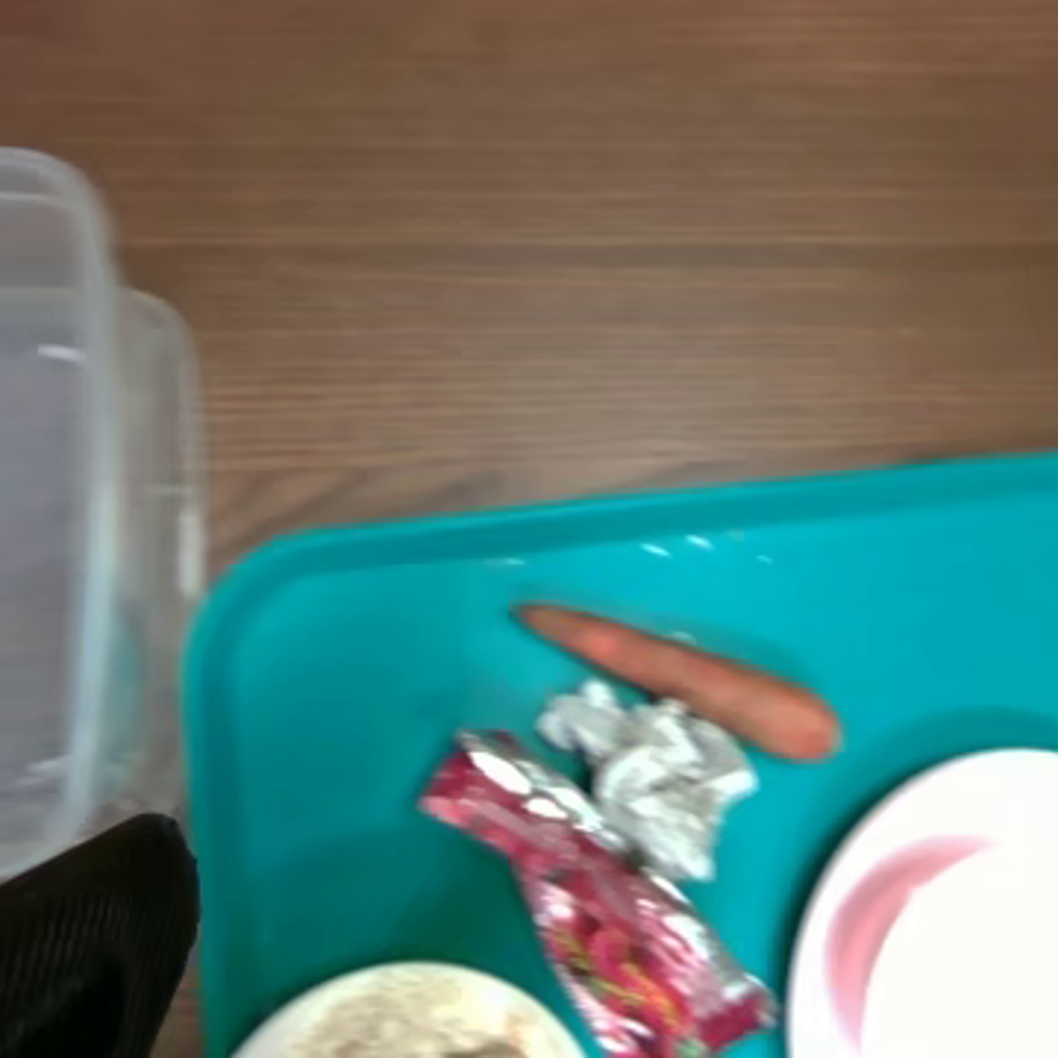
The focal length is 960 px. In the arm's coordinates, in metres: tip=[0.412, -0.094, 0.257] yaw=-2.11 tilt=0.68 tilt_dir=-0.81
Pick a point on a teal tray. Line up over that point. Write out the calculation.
Teal tray: at (938, 589)
Where the gripper would land: (507, 768)
Error right in the image: about 0.176 m
Error up in the image: about 0.069 m
Image right, in the arm's axes = (cos(yaw), sin(yaw)) = (cos(-2.11), sin(-2.11)) = (-0.513, -0.858)
Image up, in the arm's axes = (-sin(yaw), cos(yaw)) = (0.858, -0.513)
Move = error right * image right + error up * image up = 0.176 * (-0.513, -0.858) + 0.069 * (0.858, -0.513) = (-0.031, -0.186) m
Goal = tip + move = (0.412, -0.094) + (-0.031, -0.186) = (0.381, -0.280) m
Distance to move = sqrt((-0.031)^2 + (-0.186)^2) = 0.189 m
Lined up before the move (within 0.02 m)? 0.189 >= 0.02, so no
